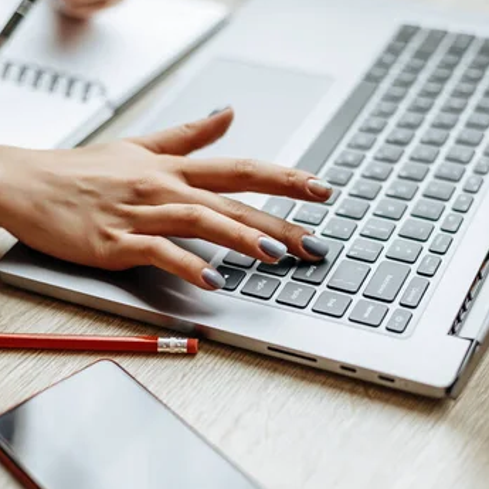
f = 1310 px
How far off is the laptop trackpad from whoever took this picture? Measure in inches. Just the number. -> 31.6
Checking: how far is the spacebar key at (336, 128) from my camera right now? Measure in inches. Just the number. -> 30.5
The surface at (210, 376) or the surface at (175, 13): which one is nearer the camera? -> surface at (210, 376)
